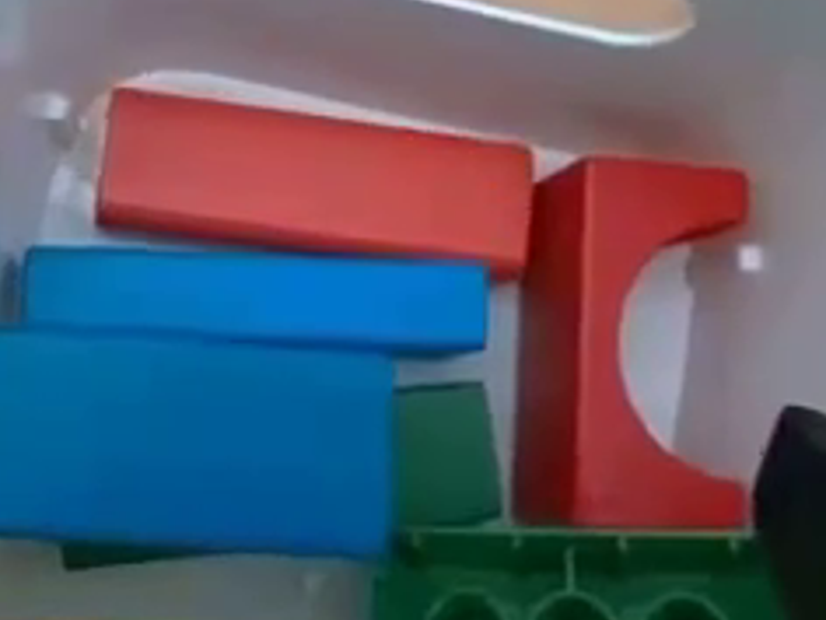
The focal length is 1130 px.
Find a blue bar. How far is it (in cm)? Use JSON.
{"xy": [285, 299], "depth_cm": 18.3}
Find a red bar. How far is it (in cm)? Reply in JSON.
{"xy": [225, 173], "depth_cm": 19.6}
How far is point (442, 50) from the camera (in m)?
0.184
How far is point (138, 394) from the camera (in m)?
0.159
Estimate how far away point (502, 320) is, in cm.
20.7
